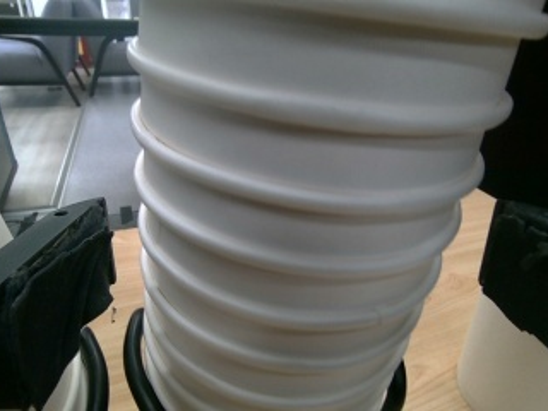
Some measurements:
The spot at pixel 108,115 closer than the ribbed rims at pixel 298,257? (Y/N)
N

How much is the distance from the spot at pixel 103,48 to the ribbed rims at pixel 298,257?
approximately 335.7 cm

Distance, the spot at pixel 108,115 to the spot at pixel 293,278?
approximately 301.6 cm

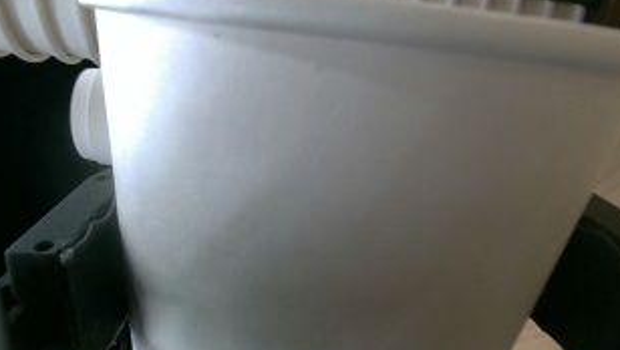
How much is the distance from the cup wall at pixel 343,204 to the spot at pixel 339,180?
approximately 0.3 cm

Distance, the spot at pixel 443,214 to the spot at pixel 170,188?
approximately 3.5 cm

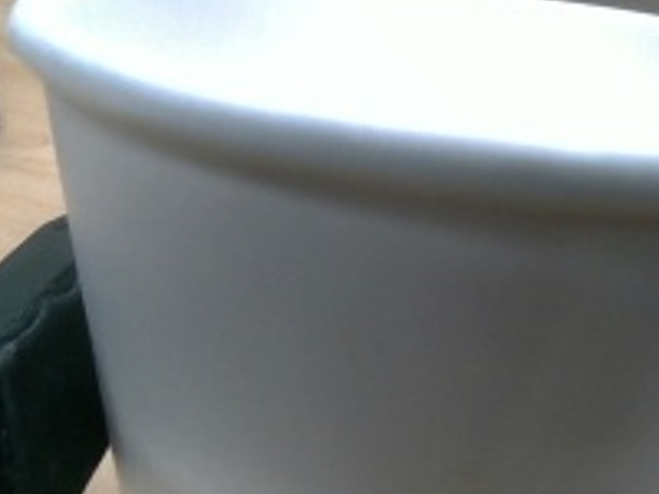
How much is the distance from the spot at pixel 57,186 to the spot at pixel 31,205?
approximately 1.4 cm

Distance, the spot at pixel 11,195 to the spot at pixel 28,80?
approximately 9.5 cm

